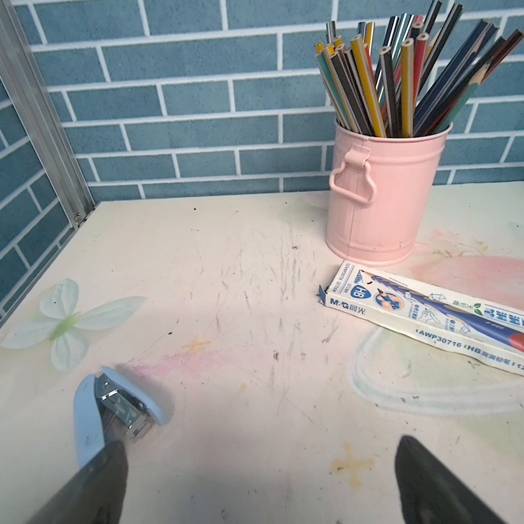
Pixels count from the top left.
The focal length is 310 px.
Input: how far away is the light-blue stapler at [110, 401] from the camera in this shot
Use millimeters. A rough figure will do. Digits only.
Output: 196
Input: Work out how far left or right the light-blue stapler at [110, 401] is from the claw. Use millimeters. A rough figure will do. Digits only. Count right as positive.
Output: -92
